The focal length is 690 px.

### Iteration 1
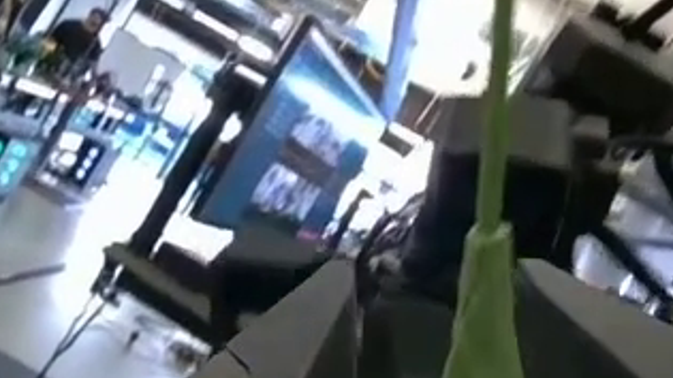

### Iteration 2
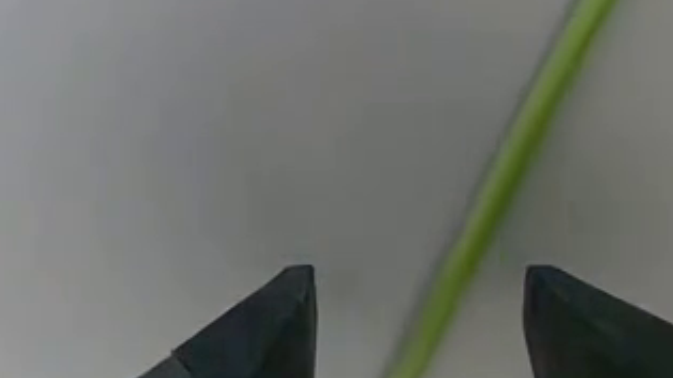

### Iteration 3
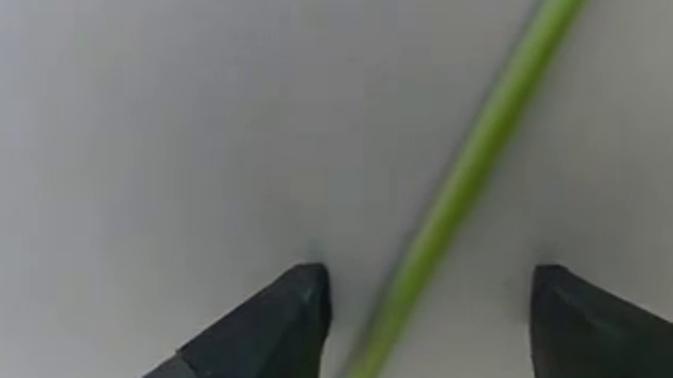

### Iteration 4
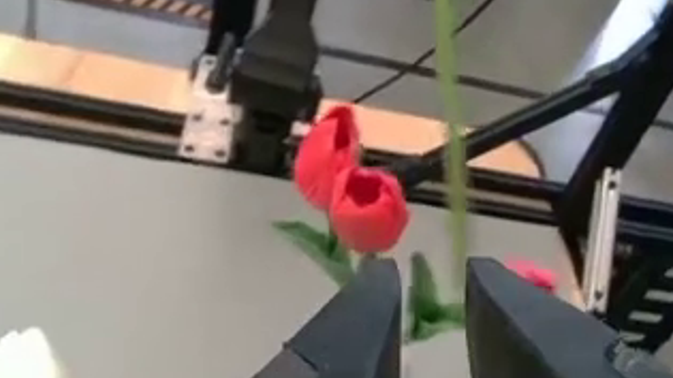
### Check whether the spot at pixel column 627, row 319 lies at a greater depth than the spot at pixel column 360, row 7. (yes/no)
no

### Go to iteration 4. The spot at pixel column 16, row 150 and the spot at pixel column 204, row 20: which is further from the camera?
spot at pixel column 204, row 20

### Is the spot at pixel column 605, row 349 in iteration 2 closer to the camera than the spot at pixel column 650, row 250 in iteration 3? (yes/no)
yes

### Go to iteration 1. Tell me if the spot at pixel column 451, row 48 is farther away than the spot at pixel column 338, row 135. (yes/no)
yes

